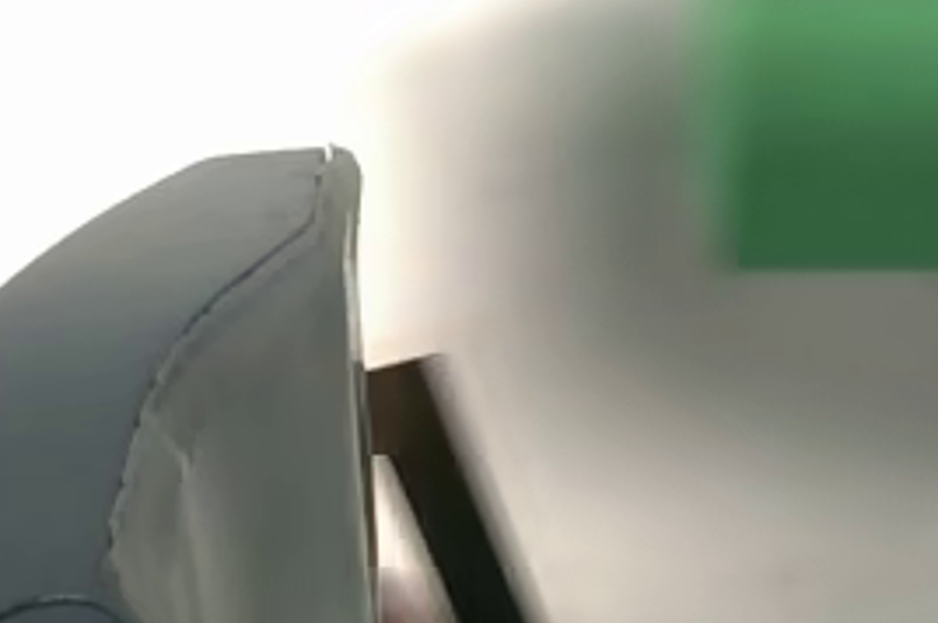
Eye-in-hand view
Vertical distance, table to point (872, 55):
3.6 centimetres
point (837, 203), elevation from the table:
3.6 centimetres
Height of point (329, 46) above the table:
0.0 centimetres
